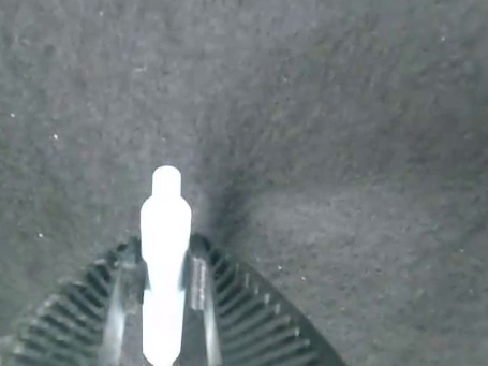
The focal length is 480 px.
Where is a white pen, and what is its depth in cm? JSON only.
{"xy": [166, 213], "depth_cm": 12.1}
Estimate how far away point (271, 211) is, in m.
0.14
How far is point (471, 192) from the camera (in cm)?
13.4
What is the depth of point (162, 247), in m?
0.13
